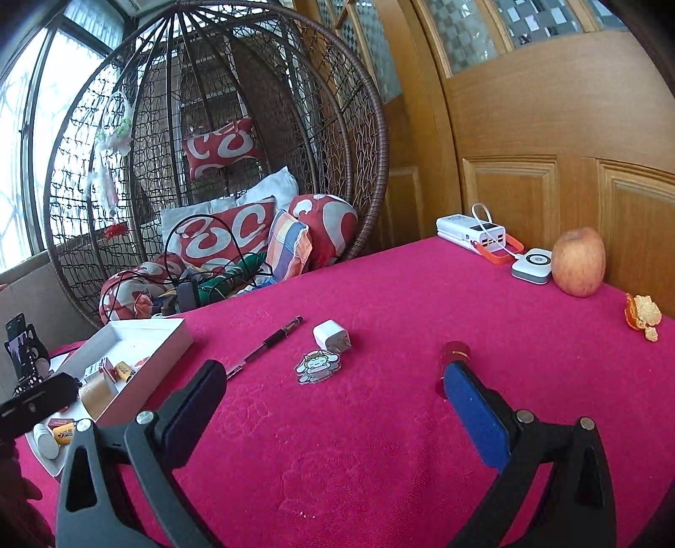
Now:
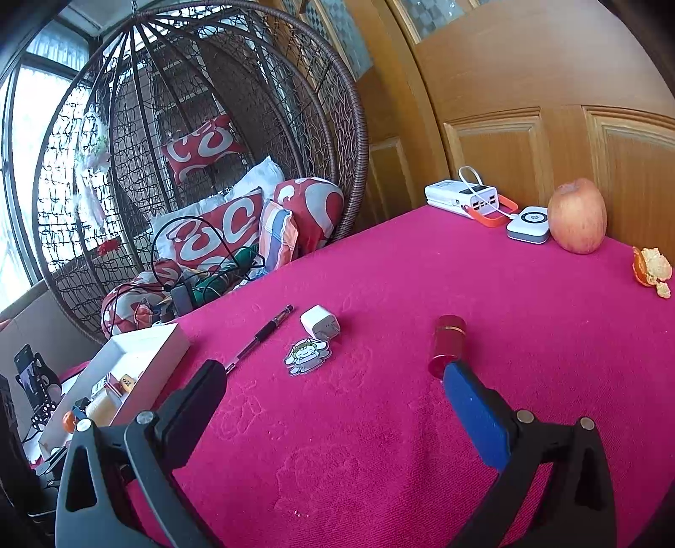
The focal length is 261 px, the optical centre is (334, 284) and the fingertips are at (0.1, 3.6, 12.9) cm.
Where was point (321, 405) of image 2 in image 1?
[329, 413]
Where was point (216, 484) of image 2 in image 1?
[217, 482]
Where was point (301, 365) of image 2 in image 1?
[311, 374]
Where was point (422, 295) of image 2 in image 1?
[429, 321]
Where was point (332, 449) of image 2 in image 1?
[339, 456]
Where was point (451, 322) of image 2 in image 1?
[457, 348]
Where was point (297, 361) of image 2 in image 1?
[308, 370]
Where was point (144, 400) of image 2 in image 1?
[142, 392]
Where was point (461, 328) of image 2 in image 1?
[466, 354]
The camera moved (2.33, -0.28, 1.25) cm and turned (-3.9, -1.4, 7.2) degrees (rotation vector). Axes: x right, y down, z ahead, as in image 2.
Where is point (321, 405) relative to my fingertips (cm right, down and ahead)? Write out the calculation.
In image 1: (329, 413)
Lens distortion: too large to triangulate
Estimated depth ≈ 18.6 cm
Right of the camera ≈ -1.1 cm
Down from the camera ≈ 9.3 cm
Offset = (right, down, depth) - fingertips = (-1.1, 9.3, 18.6) - (0.1, 3.6, 12.9) = (-1.2, 5.7, 5.7) cm
Would closing now pinch that exact spot? no
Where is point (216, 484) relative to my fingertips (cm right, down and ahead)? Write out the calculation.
In image 1: (217, 482)
Lens distortion: too large to triangulate
Estimated depth ≈ 13.7 cm
Right of the camera ≈ -8.9 cm
Down from the camera ≈ 15.0 cm
Offset = (right, down, depth) - fingertips = (-8.9, 15.0, 13.7) - (0.1, 3.6, 12.9) = (-9.0, 11.4, 0.8) cm
Would closing now pinch that exact spot? no
